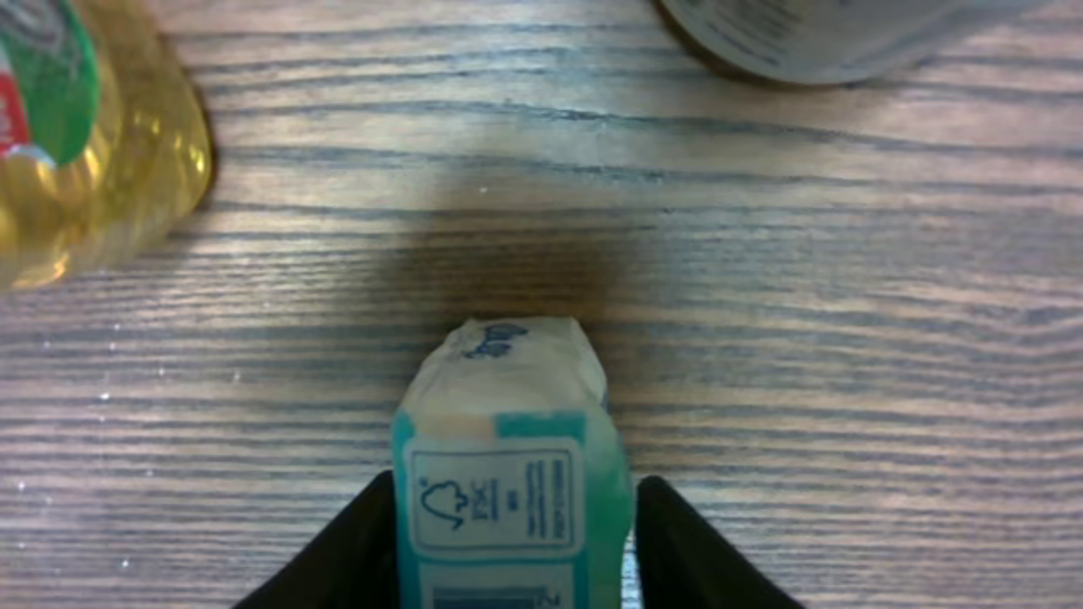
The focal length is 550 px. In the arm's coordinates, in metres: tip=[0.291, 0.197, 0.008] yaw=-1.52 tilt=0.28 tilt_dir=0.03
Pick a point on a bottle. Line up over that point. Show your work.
Bottle: pixel (104, 127)
Where the gripper would land: (535, 460)
Error right in the image: about -0.063 m
Error up in the image: about 0.062 m
Image right, in the arm's axes = (cos(yaw), sin(yaw)) = (cos(-1.52), sin(-1.52)) = (0.051, -0.999)
Image up, in the arm's axes = (-sin(yaw), cos(yaw)) = (0.999, 0.051)
Move = error right * image right + error up * image up = -0.063 * (0.051, -0.999) + 0.062 * (0.999, 0.051) = (0.059, 0.066) m
Goal = tip + move = (0.291, 0.197) + (0.059, 0.066) = (0.350, 0.263) m
Distance to move = sqrt(0.059^2 + 0.066^2) = 0.089 m
Lined up before the move (within 0.02 m)? 0.089 >= 0.02, so no
